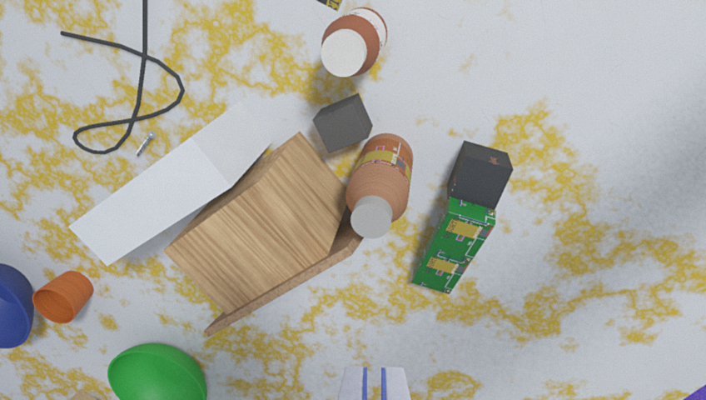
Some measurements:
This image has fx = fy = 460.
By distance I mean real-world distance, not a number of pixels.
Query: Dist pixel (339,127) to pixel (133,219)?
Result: 0.197 m
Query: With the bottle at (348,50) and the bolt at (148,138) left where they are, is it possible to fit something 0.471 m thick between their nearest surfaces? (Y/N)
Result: N
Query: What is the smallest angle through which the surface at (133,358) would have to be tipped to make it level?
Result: 44°
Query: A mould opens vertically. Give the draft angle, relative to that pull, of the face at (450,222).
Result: 70°
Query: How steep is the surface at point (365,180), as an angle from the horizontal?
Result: 63°
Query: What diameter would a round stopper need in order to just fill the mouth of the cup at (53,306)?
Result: 0.052 m
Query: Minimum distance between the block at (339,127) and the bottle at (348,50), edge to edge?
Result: 0.030 m
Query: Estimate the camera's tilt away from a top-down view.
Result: 29°
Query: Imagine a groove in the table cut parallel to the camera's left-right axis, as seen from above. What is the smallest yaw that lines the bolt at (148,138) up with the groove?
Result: 47°
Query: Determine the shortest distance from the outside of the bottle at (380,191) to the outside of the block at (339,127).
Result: 0.010 m
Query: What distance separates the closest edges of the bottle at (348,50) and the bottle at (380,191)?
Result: 0.070 m
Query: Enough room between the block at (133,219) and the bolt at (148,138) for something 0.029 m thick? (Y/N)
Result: N
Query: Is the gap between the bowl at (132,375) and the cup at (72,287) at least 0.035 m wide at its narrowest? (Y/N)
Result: Y
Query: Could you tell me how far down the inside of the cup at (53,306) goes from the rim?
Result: 0.038 m
